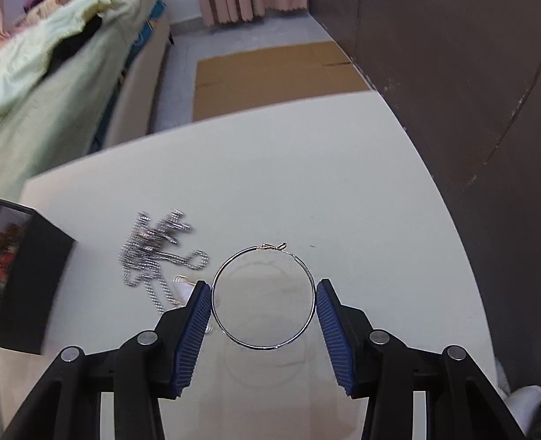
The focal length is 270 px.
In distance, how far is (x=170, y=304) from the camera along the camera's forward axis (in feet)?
0.568

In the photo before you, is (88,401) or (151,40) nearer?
(88,401)

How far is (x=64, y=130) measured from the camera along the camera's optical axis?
356 mm

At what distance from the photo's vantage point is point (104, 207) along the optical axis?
21.8 cm

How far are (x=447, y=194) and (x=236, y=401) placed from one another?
72.9cm

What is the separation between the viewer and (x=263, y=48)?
1123 mm

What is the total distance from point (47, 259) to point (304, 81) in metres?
1.033

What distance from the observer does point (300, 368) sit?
0.482 ft

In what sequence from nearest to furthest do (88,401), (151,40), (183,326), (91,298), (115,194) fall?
1. (88,401)
2. (183,326)
3. (91,298)
4. (115,194)
5. (151,40)

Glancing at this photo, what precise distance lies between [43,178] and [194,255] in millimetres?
252

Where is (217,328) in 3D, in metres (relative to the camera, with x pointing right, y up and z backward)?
(-0.034, -0.070, -0.163)

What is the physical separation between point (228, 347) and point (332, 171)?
0.150 metres

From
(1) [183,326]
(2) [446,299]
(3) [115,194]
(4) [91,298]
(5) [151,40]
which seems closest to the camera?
(1) [183,326]

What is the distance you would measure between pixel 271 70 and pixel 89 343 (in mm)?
1135

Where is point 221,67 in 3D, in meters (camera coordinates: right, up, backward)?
(-0.218, 0.691, -1.078)

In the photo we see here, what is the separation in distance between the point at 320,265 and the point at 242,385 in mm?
92

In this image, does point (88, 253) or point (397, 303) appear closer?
point (397, 303)

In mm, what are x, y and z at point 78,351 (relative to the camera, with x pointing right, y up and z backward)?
(-59, -41, -61)

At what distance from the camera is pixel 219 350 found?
0.514 feet

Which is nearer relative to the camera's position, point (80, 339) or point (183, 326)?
point (183, 326)

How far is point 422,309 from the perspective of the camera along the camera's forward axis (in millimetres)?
152

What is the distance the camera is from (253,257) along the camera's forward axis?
18.3 cm

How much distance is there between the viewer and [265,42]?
3.798 ft
